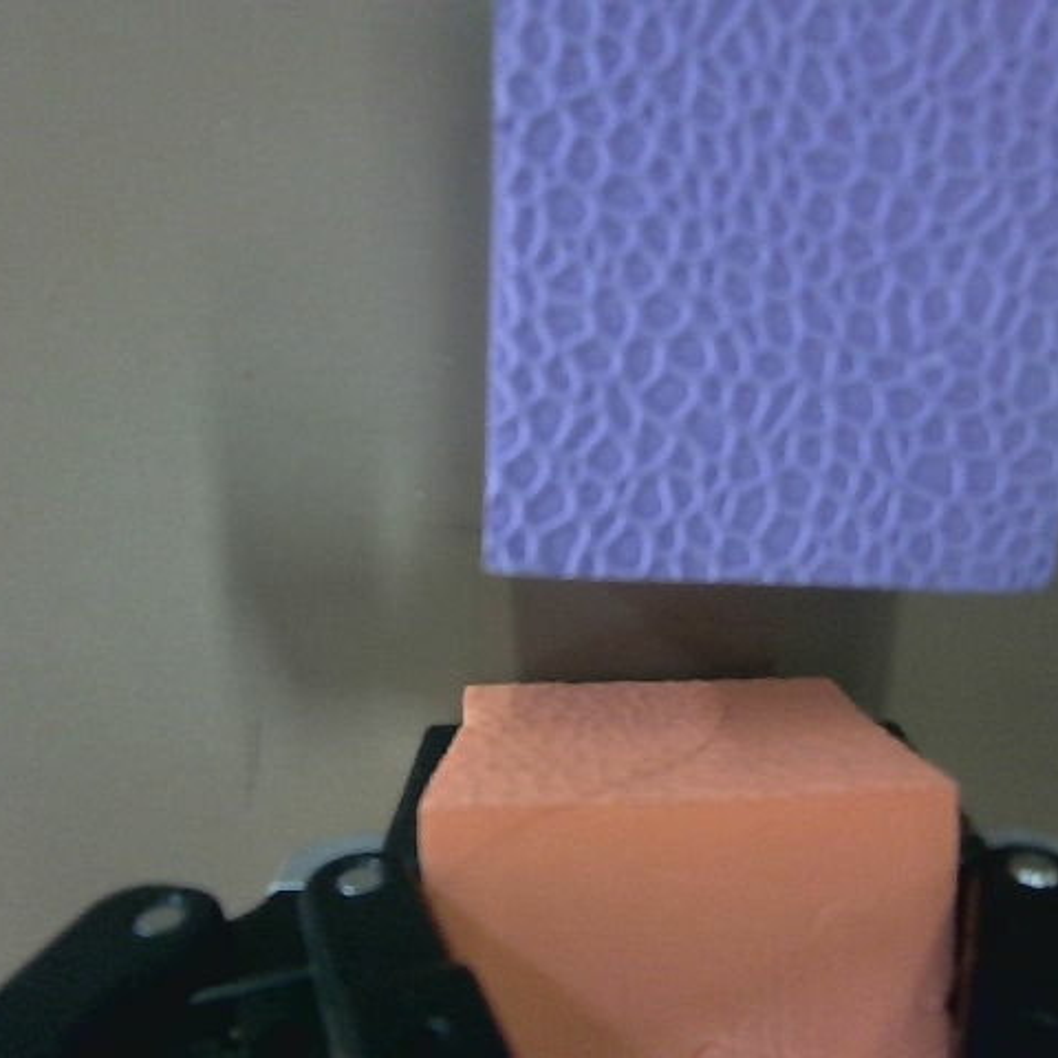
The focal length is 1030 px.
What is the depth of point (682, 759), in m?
0.127
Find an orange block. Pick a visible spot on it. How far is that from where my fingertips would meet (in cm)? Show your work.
Where the fingertips would meet: at (665, 776), depth ≈ 15.9 cm
Orange block: at (673, 869), depth ≈ 11.3 cm
Forward = object depth − fingertip depth = 11.3 − 15.9 = -4.6 cm
Right of the fingertips ≈ -0.2 cm
Down from the fingertips ≈ -0.1 cm
Total distance = √(forward² + right² + down²) = √((-4.6)² + (-0.2)² + (-0.1)²) = 4.6 cm
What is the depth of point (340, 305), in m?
0.158
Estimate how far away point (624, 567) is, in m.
0.102
